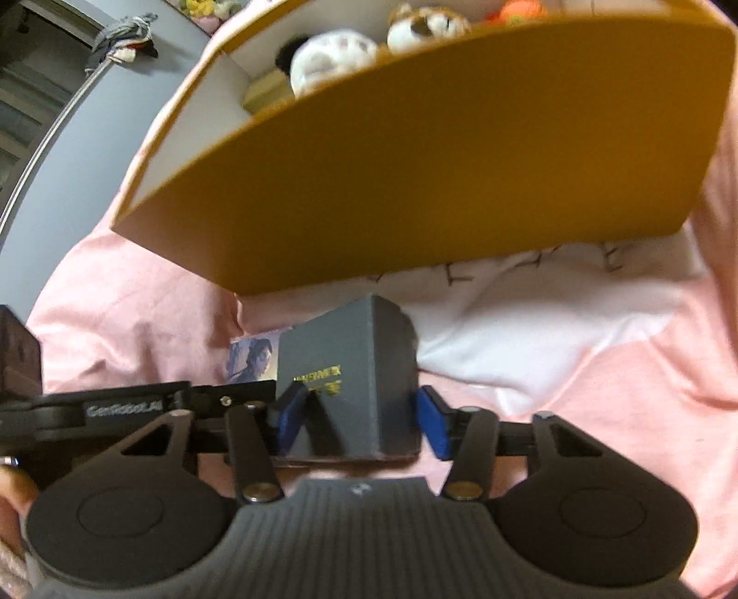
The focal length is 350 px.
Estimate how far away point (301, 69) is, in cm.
19.9
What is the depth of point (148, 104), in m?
1.214
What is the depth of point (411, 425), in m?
0.130
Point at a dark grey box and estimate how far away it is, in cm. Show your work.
Pixel: (354, 354)
Endpoints: (344, 306), (350, 460)
Span in the image = √((350 − 344)² + (460 − 306)²) = 154 px
Actual span ≈ 6.1 cm
Depth = focal length × actual span ÷ span in the image = 350 × 6.1 ÷ 154 = 13.9 cm
